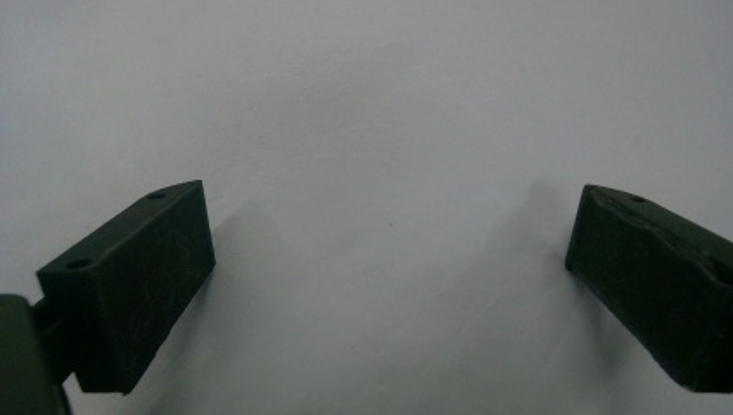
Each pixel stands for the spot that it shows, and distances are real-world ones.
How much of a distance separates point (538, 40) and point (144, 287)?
0.465 ft

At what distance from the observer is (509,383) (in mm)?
87

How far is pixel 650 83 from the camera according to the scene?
0.126 metres

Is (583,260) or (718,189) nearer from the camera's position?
(583,260)

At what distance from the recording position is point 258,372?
0.087 m

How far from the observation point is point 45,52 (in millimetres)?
125

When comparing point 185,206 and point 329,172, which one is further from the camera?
point 329,172

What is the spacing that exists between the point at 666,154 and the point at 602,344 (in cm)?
6.5

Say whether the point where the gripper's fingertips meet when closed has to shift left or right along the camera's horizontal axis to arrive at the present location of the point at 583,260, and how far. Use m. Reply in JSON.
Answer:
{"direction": "right", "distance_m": 0.039}

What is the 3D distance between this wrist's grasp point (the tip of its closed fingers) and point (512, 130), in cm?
4.4

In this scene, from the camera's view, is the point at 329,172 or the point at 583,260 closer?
the point at 583,260

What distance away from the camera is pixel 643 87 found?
12.6 centimetres

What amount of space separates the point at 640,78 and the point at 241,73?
0.135 metres

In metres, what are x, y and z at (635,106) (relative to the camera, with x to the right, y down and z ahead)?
(0.088, -0.033, 0.122)

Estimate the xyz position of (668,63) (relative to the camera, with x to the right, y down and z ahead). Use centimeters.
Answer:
(10.5, -5.1, 13.0)

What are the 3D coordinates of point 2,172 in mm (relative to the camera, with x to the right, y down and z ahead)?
(-104, -10, 107)

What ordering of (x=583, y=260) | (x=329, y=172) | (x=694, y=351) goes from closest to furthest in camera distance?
(x=694, y=351), (x=583, y=260), (x=329, y=172)

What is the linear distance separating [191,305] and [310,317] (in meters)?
0.030

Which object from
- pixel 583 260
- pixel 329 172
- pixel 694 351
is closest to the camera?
pixel 694 351

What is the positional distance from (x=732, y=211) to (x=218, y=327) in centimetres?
14.4

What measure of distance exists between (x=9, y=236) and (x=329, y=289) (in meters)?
0.087

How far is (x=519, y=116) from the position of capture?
0.119 metres

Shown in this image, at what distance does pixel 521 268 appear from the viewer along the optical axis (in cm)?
9.8

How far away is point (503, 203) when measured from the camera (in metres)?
0.106

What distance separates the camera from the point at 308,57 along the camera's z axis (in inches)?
4.98

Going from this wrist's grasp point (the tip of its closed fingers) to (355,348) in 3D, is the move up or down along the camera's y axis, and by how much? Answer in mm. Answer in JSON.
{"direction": "down", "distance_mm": 32}

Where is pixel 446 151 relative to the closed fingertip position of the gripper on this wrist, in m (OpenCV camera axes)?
(0.014, -0.019, 0.001)
